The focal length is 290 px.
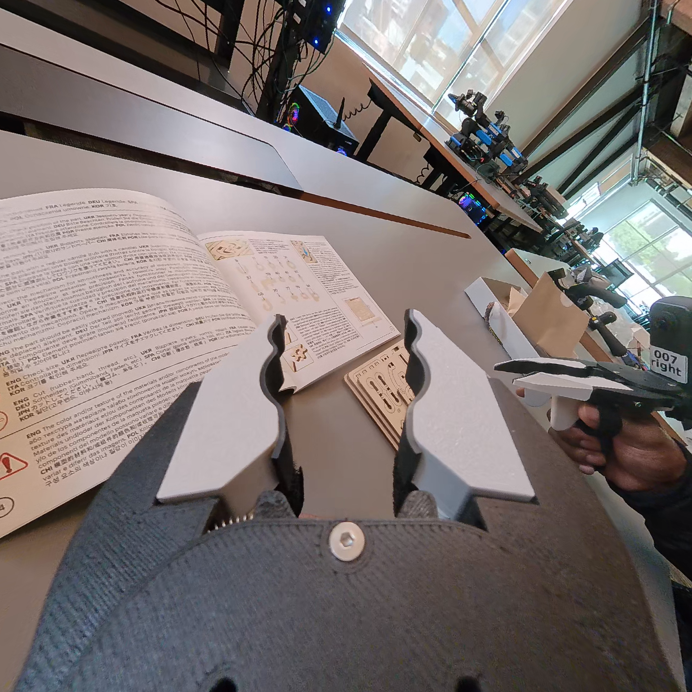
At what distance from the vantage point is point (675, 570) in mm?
352

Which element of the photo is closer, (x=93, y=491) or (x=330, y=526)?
(x=330, y=526)

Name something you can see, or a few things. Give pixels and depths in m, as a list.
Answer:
- open instruction booklet [150,318]: 0.138 m
- white cardboard box [498,310]: 0.427 m
- brown paper bag [546,318]: 0.488 m

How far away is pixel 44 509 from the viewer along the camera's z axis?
0.334 ft

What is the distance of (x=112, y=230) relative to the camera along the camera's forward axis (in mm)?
149

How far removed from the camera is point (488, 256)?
0.735 metres

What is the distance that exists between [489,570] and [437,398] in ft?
0.143

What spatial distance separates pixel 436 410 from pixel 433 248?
0.502m

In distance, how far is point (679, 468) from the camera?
279 millimetres

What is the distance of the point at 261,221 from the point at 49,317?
197 mm

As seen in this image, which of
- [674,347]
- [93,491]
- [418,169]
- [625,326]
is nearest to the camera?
[93,491]

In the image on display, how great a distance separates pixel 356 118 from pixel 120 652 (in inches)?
120.84

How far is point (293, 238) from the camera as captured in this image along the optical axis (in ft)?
0.955

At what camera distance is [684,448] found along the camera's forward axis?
0.968ft

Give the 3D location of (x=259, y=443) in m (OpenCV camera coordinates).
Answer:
(-0.021, 0.024, 0.072)

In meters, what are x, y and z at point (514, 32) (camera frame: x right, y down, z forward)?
(1.693, -3.152, 2.924)

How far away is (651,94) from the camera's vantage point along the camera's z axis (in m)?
4.611

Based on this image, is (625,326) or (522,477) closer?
(522,477)
